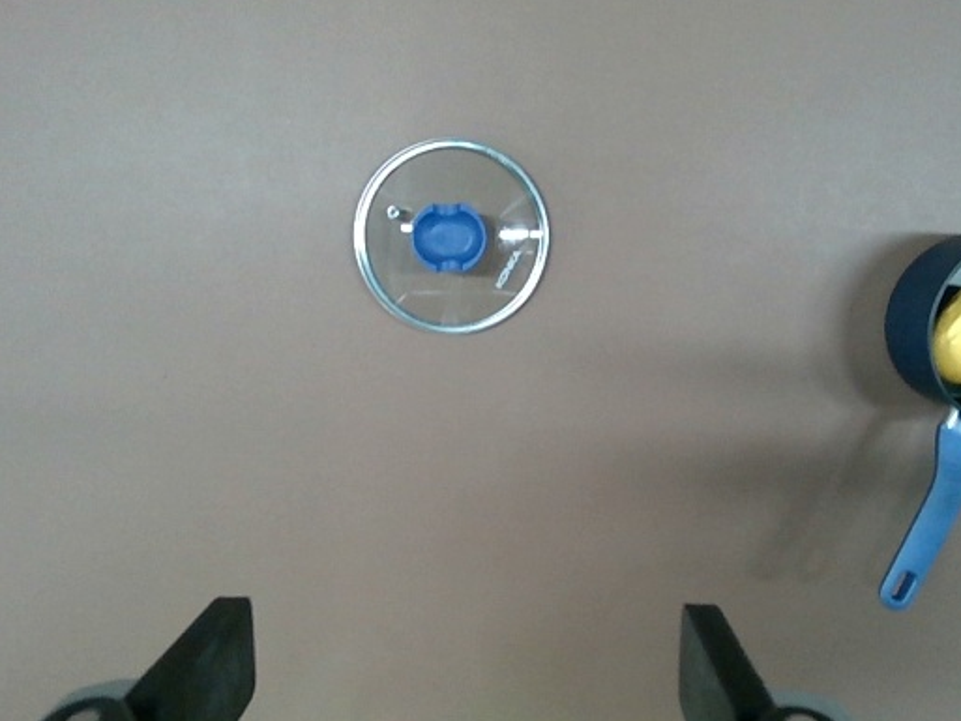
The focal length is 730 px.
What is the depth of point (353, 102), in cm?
63.4
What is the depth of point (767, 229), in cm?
65.7
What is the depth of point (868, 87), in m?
0.638
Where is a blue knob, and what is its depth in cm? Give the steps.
Position in the image: (446, 231)
Edges: (413, 237), (486, 237)
Span in the image = 486 − 413 = 73 px
True span ≈ 6.0 cm
Depth = focal length × true span / span in the image = 730 × 6.0 / 73 = 60.0 cm
